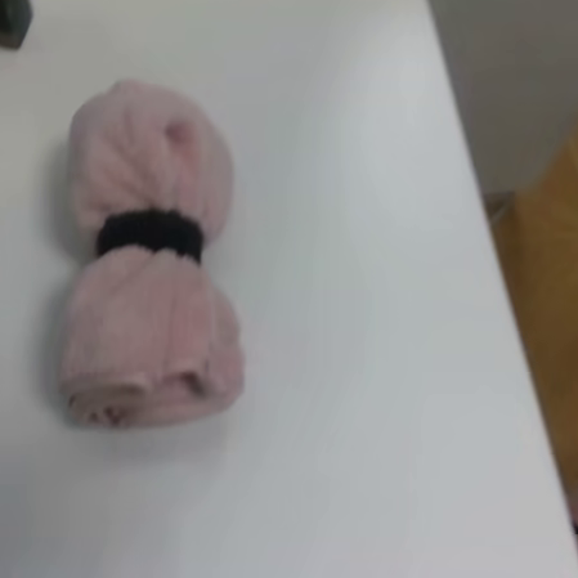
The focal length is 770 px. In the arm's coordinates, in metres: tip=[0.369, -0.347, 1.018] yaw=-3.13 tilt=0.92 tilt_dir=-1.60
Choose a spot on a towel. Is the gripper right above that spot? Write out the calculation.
Towel: at (148, 256)
Going straight down, the gripper lands: below the image
Gap right in the image: about -0.051 m
Gap up in the image: about 0.167 m
Image right, in the arm's axes = (cos(yaw), sin(yaw)) = (cos(-3.13), sin(-3.13)) = (-1.000, -0.012)
Image up, in the arm's axes = (-sin(yaw), cos(yaw)) = (0.012, -1.000)
Move = gap right * image right + gap up * image up = -0.051 * (-1.000, -0.012) + 0.167 * (0.012, -1.000) = (0.053, -0.166) m
Goal = tip + move = (0.369, -0.347) + (0.053, -0.166) = (0.422, -0.513) m
Length of the move = sqrt(0.053^2 + (-0.166)^2) = 0.174 m
Lined up (within 0.02 m)? 0.174 >= 0.02, so no
